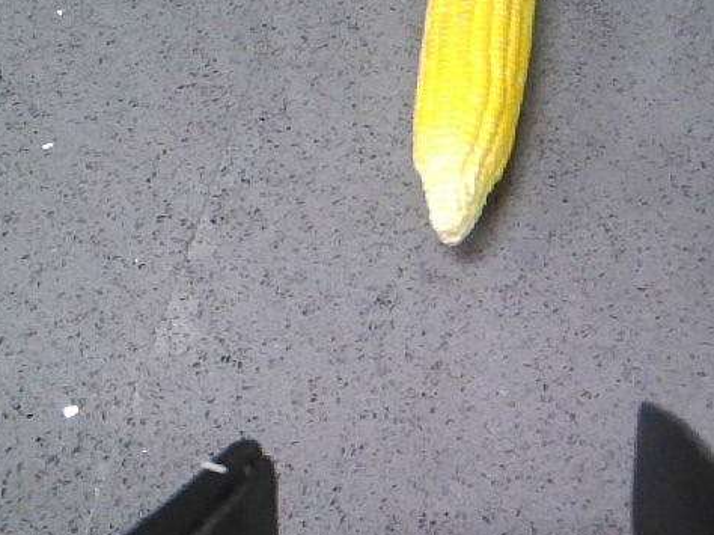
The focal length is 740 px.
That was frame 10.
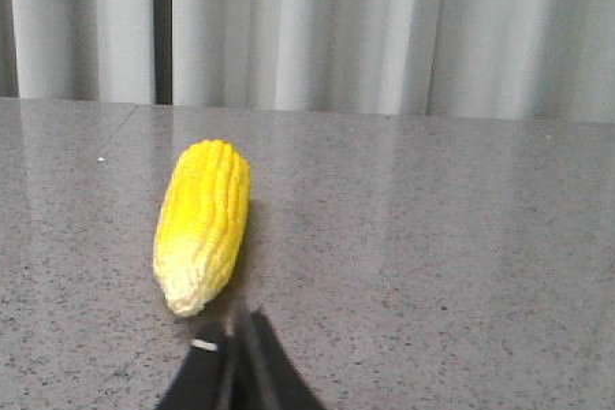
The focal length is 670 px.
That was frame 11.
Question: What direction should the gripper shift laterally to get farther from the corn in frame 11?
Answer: right

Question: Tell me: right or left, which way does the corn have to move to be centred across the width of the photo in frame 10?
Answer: left

